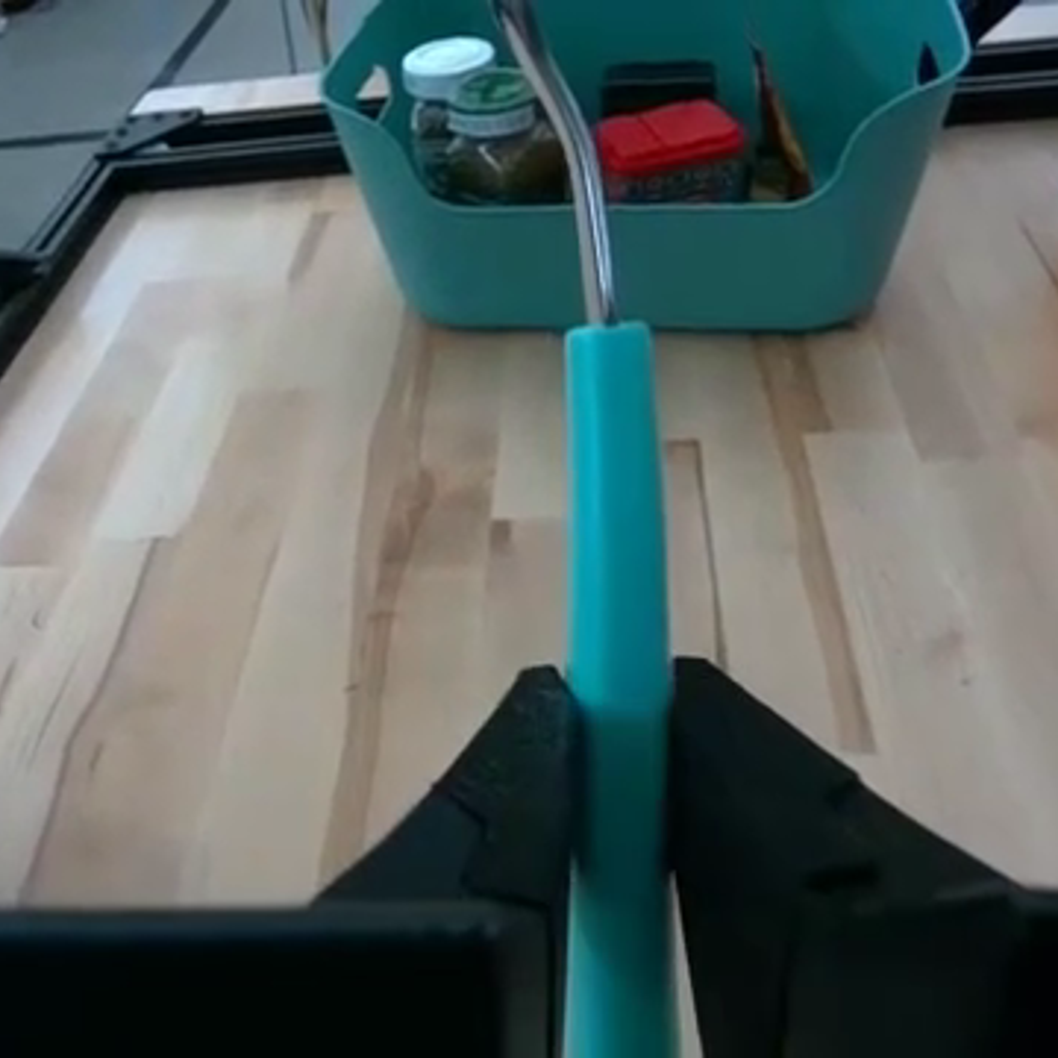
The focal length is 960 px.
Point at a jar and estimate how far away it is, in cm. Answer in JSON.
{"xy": [504, 148], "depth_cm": 42.7}
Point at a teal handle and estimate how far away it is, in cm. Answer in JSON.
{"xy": [615, 950], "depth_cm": 8.9}
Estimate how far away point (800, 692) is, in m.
0.316
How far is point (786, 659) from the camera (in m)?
0.326
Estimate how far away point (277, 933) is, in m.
0.035
